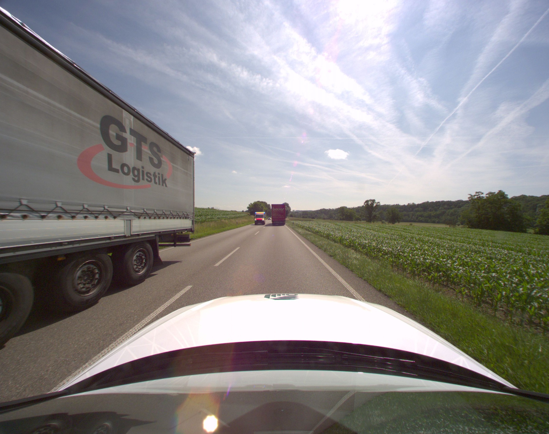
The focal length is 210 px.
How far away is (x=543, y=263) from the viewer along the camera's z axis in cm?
1034

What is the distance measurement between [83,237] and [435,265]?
9.84 metres

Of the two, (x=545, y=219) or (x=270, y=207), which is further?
(x=545, y=219)

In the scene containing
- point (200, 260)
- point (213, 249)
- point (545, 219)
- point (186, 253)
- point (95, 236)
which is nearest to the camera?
point (95, 236)

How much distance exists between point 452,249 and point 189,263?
17.1m

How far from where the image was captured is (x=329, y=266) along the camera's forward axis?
6298mm

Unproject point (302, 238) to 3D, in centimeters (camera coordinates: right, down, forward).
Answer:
(170, 159, 1441)

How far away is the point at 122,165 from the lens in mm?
4202

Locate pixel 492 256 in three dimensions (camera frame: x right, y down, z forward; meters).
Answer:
(12.40, 2.32, 11.88)

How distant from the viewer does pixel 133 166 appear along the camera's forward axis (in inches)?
181

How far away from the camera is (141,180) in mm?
4816

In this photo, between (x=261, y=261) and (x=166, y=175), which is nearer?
(x=166, y=175)

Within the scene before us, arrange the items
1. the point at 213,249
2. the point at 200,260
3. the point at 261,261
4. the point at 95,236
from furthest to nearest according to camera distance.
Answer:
the point at 213,249 → the point at 200,260 → the point at 261,261 → the point at 95,236

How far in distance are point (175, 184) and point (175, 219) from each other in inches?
43.8

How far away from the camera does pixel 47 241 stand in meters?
2.92

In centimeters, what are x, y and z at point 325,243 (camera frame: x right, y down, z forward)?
(237, 139, 1036)

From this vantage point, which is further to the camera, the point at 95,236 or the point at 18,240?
the point at 95,236

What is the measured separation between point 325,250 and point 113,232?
24.5 ft

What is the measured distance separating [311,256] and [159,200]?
211 inches

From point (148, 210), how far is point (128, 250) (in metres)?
1.08

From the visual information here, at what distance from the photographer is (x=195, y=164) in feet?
26.5

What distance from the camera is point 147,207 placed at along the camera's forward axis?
16.5ft

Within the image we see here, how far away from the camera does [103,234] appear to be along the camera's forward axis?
3798 millimetres
